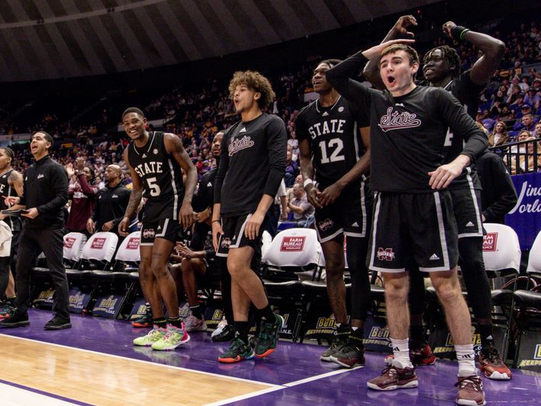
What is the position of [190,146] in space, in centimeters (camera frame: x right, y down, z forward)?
(-277, -195, 1873)

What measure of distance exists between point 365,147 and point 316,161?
1.26ft

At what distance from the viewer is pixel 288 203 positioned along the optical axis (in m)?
8.25

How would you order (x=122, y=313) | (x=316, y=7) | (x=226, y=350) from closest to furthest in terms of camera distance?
(x=226, y=350) → (x=122, y=313) → (x=316, y=7)

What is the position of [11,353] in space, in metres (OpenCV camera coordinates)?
(-2.01, 1.17, 4.18)

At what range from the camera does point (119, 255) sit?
21.3 feet

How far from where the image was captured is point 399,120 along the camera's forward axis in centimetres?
309

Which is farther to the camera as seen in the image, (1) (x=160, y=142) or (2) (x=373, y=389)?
(1) (x=160, y=142)

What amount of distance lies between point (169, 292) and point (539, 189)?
499cm

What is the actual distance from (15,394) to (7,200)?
362 centimetres

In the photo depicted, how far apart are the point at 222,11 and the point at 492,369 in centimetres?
1870

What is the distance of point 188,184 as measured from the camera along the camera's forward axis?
4.65 metres

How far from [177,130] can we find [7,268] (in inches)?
612

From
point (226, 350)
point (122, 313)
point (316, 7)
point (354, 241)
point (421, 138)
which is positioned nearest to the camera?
point (421, 138)

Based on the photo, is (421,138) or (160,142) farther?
(160,142)

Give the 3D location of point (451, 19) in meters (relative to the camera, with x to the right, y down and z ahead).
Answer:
(5.73, -5.81, 17.23)

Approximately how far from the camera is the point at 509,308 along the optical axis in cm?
407

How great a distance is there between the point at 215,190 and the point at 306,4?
638 inches

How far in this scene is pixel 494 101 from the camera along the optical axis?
12.7 m

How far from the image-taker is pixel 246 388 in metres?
3.12

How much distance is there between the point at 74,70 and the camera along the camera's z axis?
24356 mm

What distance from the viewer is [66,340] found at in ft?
16.0

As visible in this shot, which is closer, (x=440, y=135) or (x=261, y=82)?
(x=440, y=135)
